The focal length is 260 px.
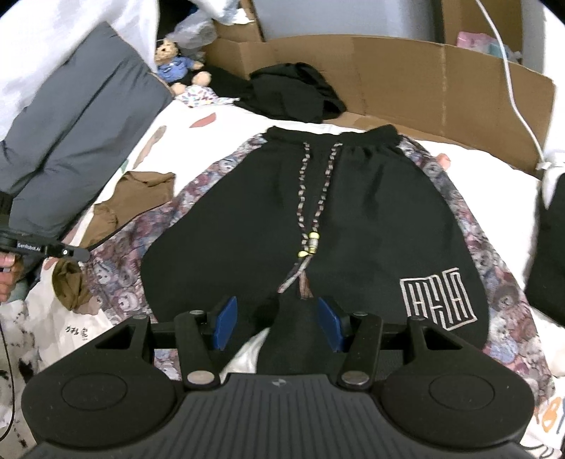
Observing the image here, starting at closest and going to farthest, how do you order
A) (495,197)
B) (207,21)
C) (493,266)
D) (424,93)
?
1. (493,266)
2. (495,197)
3. (424,93)
4. (207,21)

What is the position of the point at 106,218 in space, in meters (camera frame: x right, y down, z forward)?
(-0.435, -0.053, 0.546)

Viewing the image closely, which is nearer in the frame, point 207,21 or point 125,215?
point 125,215

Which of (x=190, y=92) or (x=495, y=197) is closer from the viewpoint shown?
(x=495, y=197)

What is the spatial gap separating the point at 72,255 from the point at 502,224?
0.604 meters

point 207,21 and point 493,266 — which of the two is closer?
point 493,266

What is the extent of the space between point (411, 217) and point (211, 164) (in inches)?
16.22

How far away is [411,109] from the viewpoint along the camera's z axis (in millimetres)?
482

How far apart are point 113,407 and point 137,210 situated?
1.693 feet

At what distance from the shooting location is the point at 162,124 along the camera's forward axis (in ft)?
2.281

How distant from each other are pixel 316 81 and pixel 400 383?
2.318ft

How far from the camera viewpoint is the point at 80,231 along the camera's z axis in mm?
594

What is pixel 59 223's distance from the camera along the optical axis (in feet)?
1.952

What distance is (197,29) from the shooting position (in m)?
0.595

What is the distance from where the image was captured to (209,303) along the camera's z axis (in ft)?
1.110

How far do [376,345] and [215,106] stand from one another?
77.8 cm

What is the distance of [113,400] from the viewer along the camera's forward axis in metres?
0.038

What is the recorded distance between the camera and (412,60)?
0.387 meters

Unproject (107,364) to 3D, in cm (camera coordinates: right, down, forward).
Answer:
(-4.4, 3.1, 5.0)

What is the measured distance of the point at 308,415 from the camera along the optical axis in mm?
43

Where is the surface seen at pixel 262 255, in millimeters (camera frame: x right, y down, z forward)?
(-25, 21, 364)

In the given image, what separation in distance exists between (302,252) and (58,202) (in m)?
0.738

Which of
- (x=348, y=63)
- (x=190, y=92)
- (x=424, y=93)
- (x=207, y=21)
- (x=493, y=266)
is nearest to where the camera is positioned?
(x=493, y=266)
